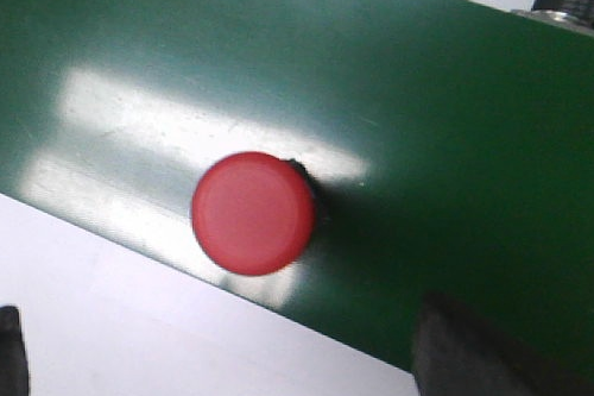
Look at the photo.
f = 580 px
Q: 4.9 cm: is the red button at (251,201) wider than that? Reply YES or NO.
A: NO
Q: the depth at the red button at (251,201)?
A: Estimated at 15.5 cm.
